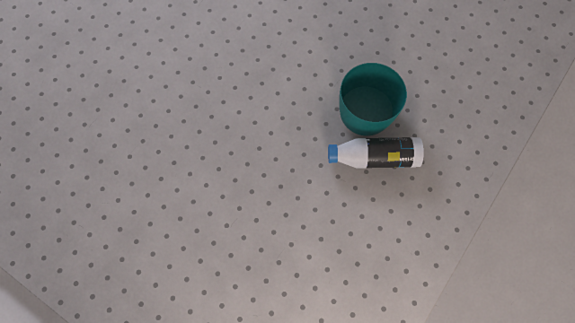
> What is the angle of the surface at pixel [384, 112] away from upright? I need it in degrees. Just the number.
90
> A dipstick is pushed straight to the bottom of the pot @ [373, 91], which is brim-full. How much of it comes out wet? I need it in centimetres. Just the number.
6.8
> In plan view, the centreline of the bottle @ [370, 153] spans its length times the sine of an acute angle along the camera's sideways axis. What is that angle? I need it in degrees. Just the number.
89
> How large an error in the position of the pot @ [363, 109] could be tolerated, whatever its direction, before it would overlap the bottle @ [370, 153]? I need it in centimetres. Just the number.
1.0
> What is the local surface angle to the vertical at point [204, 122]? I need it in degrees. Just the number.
90
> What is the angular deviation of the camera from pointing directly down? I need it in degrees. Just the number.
18
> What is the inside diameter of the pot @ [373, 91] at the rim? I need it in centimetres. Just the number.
10.2
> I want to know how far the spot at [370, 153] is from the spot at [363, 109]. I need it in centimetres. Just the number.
10.0
